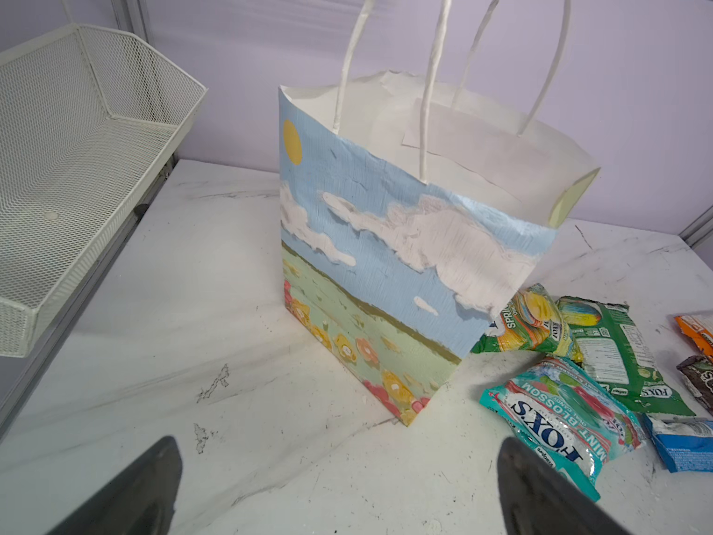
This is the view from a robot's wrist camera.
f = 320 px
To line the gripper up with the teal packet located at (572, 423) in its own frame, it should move 25 centimeters to the right and 20 centimeters down.
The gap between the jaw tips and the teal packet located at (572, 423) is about 36 centimeters.
